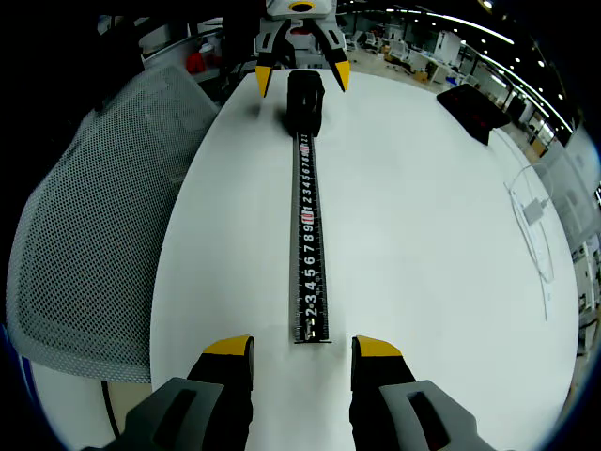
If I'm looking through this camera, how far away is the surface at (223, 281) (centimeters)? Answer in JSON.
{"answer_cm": 15.6}
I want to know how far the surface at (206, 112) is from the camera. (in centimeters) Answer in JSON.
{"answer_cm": 28.4}
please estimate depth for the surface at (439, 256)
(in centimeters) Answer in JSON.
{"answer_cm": 16.4}
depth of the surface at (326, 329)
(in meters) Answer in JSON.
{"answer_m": 0.136}
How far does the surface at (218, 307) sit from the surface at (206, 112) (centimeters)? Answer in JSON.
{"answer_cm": 34.1}
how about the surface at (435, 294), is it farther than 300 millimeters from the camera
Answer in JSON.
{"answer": false}
